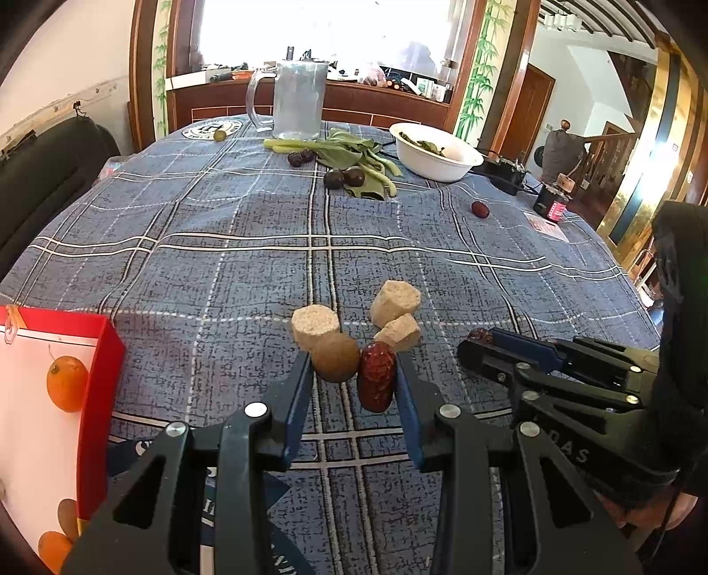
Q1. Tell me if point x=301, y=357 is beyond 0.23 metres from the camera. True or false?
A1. False

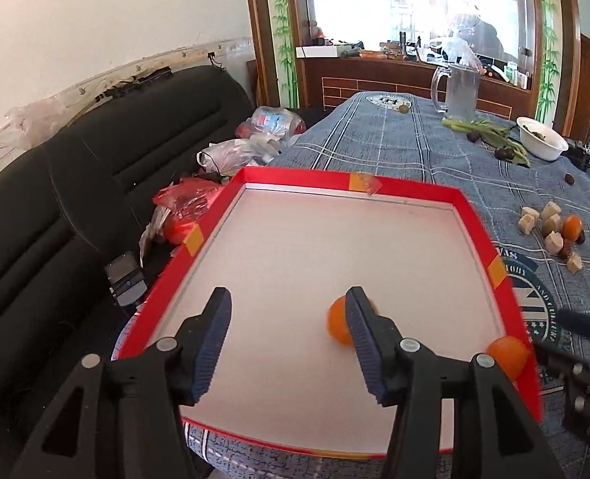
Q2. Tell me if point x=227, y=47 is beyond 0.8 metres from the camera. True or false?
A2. True

